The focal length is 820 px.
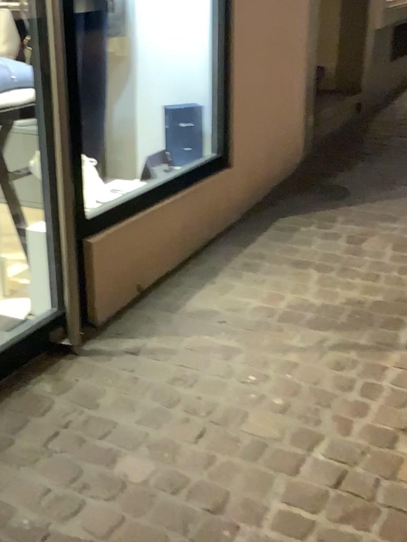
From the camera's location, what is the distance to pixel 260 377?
97.4 inches

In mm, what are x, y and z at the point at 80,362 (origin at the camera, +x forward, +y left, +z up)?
(2529, 383, -284)

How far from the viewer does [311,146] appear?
4.73m

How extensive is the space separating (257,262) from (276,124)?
107 cm

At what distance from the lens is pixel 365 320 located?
2.81 meters

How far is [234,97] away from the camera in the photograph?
3568 millimetres

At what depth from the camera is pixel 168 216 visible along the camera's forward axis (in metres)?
3.17

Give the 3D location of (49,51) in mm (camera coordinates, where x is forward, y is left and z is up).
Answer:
(2368, 453, 649)

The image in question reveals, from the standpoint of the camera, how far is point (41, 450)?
2093 millimetres

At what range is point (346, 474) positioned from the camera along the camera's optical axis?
2052mm

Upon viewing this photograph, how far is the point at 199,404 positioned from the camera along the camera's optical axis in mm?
2331

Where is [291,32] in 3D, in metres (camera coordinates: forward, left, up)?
(4.11, -0.45, 1.21)

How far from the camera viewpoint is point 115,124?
4052mm

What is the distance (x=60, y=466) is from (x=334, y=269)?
1527mm
